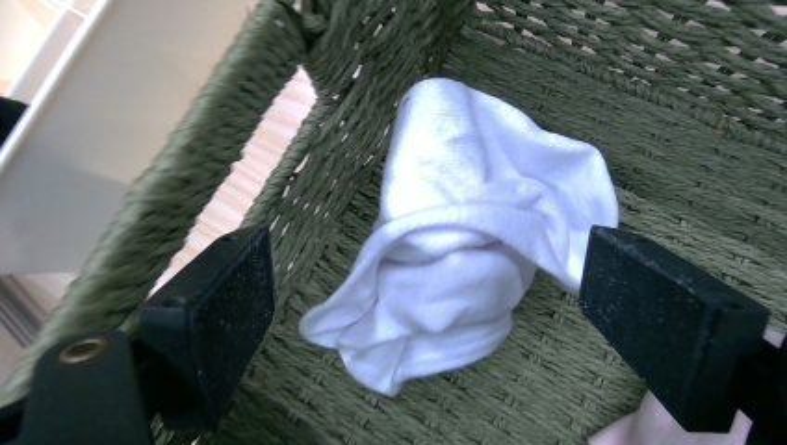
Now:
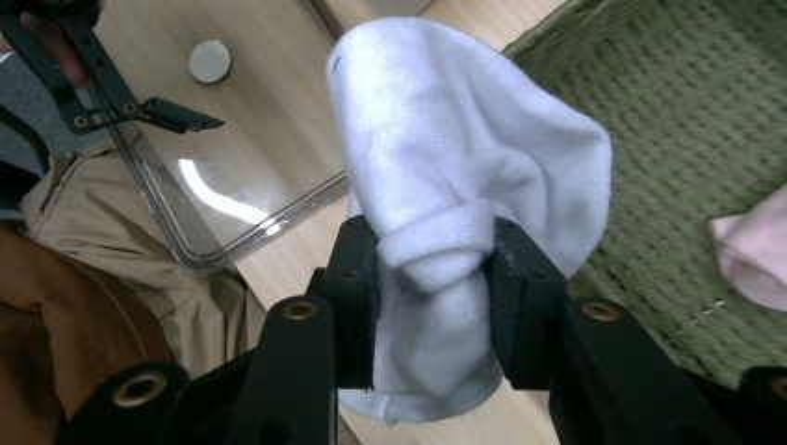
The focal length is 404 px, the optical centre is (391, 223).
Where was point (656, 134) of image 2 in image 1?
hidden
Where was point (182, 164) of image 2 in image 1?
out of view
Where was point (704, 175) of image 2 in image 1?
[553, 361]
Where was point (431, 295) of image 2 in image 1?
moved
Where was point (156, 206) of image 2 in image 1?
out of view
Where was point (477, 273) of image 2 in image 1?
moved
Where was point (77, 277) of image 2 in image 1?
out of view
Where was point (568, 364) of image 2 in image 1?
on the gripper
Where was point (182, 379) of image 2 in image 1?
on the gripper
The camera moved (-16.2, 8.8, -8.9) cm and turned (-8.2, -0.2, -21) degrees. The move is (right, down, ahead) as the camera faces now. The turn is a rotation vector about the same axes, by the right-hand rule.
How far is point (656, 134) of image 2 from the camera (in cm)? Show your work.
Match in image 1: hidden, so can't triangulate
Depth by eye ~ 27.5 cm
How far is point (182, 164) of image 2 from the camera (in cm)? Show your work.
Match in image 1: out of view, so can't triangulate
Depth by eye ~ 32.5 cm
